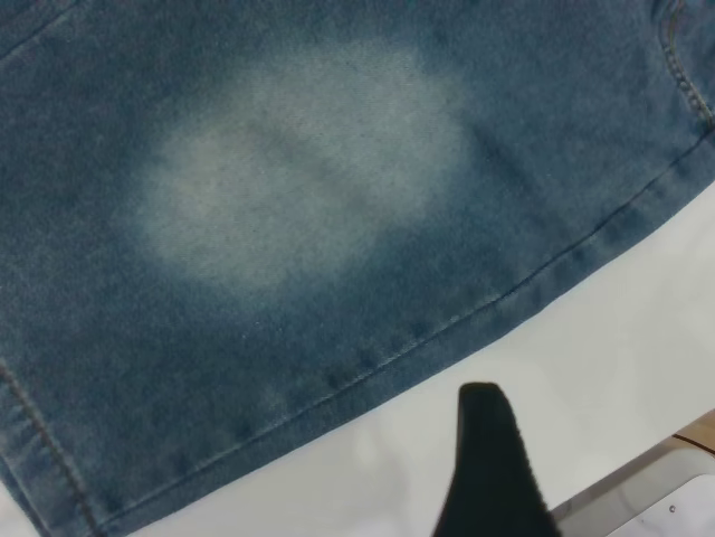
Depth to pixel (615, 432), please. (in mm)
307

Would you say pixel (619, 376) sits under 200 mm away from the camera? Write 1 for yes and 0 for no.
0

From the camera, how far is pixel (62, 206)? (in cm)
23.0

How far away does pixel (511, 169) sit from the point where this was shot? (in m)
0.281

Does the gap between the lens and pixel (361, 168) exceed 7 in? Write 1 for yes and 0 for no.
1

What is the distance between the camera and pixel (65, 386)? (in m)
0.233

